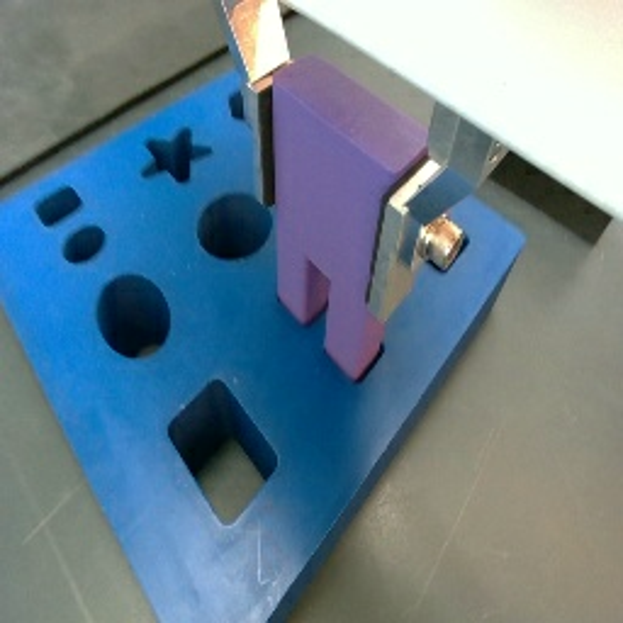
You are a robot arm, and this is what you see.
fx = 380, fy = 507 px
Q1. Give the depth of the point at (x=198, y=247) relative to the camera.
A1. Around 21.0 cm

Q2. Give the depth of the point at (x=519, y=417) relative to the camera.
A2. Around 22.3 cm

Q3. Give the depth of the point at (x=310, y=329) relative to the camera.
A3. Around 18.6 cm

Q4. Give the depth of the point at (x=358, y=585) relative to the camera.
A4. Around 18.0 cm

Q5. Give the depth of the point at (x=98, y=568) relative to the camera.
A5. Around 18.0 cm

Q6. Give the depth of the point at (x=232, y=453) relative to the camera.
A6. Around 20.8 cm

